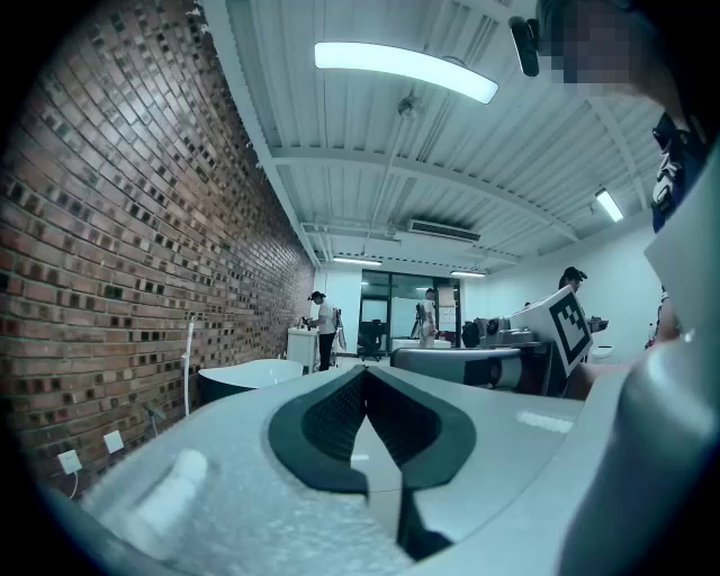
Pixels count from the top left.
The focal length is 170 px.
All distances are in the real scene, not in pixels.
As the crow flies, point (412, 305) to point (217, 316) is four hundred fifteen centimetres.
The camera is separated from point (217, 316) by one hundred five centimetres.
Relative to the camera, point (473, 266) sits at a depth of four hundred twenty-three centimetres.
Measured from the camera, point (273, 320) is two hundred fourteen centimetres away.
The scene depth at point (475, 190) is one hundred seventy-one centimetres.
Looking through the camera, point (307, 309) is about four hundred six centimetres away.
